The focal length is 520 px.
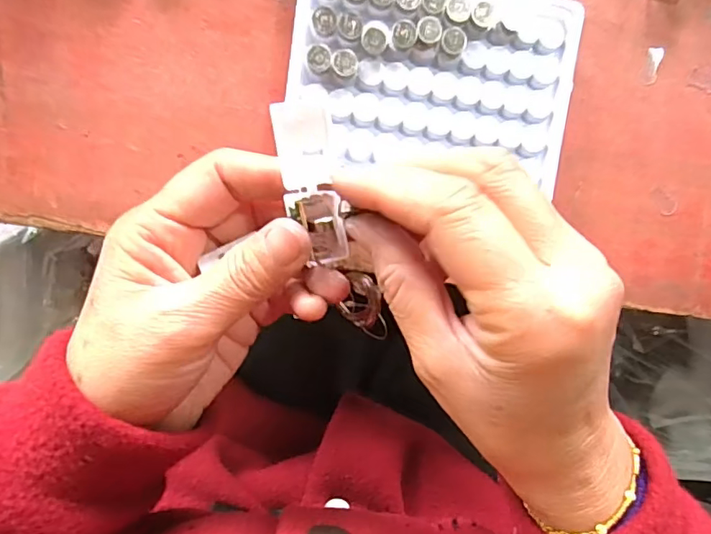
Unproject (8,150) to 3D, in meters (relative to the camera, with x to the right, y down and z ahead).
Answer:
(-0.159, -0.052, 0.263)

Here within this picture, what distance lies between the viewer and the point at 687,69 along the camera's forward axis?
27.6 cm

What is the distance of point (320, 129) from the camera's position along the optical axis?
185 mm

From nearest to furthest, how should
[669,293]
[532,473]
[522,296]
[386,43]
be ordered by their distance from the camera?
[522,296]
[532,473]
[386,43]
[669,293]

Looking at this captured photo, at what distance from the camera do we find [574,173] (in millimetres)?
275

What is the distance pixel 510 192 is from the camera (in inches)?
5.93

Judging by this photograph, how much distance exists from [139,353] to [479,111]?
0.18 metres

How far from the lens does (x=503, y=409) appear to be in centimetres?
15.2

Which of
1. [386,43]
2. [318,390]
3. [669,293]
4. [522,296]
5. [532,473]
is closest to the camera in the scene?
[522,296]

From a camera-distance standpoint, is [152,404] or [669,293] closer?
[152,404]

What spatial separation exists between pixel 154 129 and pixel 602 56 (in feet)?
0.74

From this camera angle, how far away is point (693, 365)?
2.253 ft

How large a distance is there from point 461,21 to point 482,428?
0.597 feet

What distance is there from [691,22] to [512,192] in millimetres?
208

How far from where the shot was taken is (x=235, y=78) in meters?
0.27

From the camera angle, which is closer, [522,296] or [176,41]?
[522,296]

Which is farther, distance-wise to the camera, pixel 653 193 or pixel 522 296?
pixel 653 193

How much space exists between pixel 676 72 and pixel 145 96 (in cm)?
26.7

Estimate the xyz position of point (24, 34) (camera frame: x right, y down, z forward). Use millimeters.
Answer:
(-148, -102, 263)

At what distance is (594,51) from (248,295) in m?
0.22

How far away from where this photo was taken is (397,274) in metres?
0.17

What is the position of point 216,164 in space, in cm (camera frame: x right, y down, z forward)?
(-4.8, -3.5, 19.4)

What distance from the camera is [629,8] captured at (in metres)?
0.28
